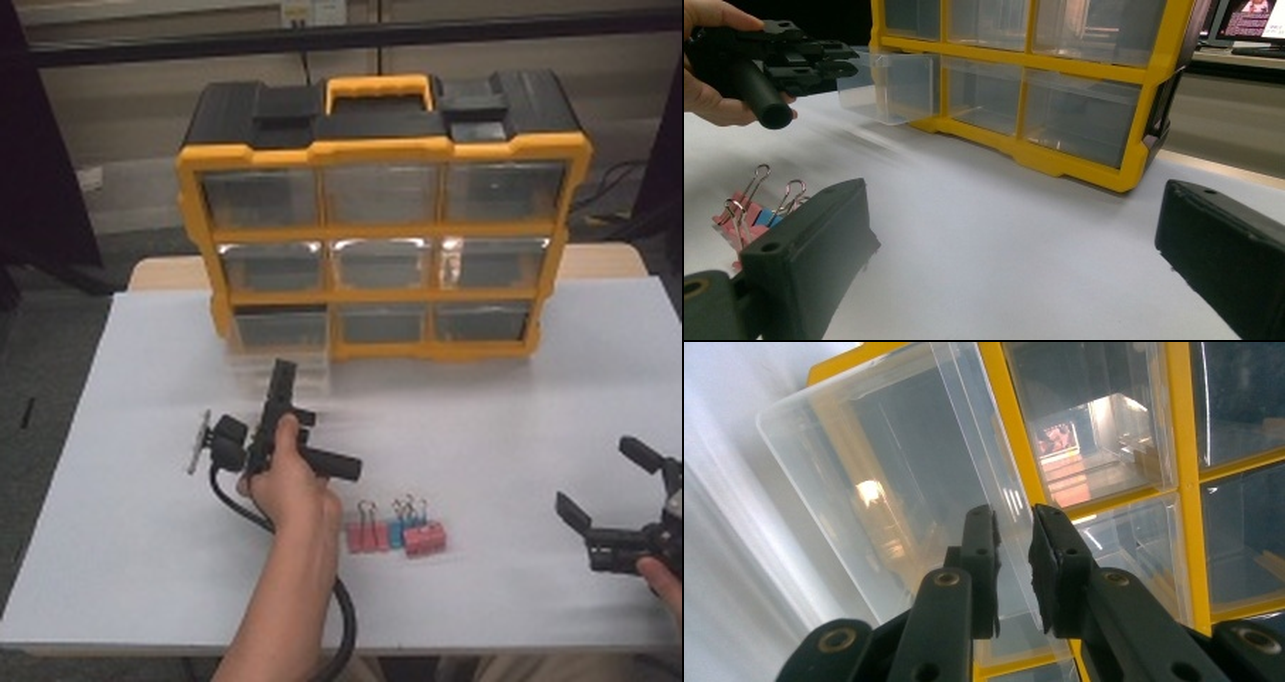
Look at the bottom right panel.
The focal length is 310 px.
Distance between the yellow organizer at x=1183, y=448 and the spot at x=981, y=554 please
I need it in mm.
162
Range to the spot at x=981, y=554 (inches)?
3.1
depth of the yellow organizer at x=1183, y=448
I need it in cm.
18.0
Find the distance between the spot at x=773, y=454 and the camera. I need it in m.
0.128
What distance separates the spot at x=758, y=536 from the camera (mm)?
104
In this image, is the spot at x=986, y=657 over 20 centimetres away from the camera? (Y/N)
Y
